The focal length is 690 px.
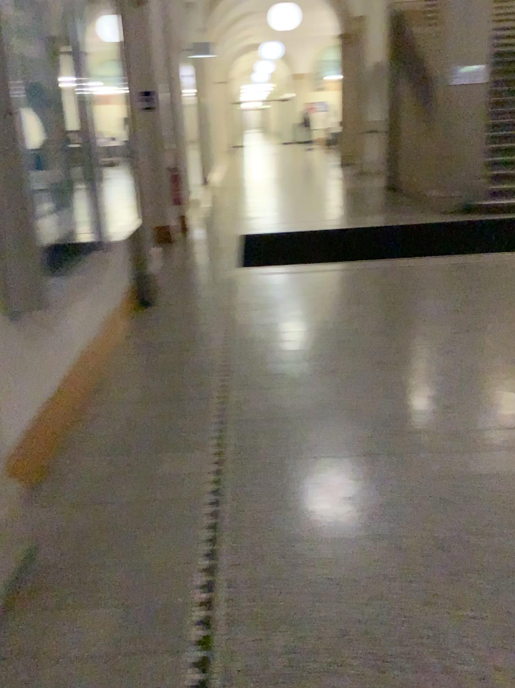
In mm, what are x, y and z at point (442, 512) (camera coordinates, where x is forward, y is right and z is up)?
(2519, 664, -604)

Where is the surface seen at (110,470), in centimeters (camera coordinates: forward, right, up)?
(291, -62, -53)

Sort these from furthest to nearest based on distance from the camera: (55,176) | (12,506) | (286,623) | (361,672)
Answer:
(55,176) > (12,506) > (286,623) > (361,672)

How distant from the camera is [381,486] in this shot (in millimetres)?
2704

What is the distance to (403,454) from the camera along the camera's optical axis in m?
2.95

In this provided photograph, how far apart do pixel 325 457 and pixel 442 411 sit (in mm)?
727

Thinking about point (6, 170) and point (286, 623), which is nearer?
point (286, 623)

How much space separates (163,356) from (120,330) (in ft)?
2.29

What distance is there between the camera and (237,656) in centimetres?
189

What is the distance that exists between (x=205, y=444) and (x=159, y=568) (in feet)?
2.96

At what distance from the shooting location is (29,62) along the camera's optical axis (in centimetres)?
312

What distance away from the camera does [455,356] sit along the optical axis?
4.03 metres

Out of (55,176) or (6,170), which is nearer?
(6,170)

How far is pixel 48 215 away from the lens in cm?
343

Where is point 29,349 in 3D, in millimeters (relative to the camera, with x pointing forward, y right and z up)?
(3271, -1089, -28)

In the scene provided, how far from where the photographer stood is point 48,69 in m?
3.39

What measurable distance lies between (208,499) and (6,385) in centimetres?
100

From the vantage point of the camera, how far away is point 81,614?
2061mm

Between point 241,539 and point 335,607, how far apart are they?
466 millimetres

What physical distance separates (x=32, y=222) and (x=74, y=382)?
112cm

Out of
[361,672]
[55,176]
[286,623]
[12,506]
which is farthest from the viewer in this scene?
[55,176]

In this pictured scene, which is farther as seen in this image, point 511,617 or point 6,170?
point 6,170

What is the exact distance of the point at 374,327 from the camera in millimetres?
4646
